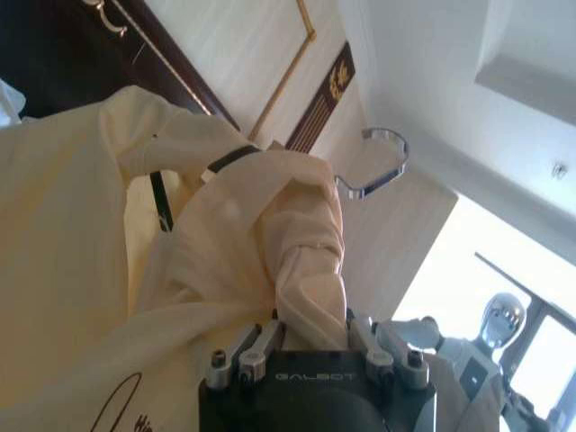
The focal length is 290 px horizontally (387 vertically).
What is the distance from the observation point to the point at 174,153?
9.50 inches

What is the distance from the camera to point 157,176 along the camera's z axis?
0.806ft

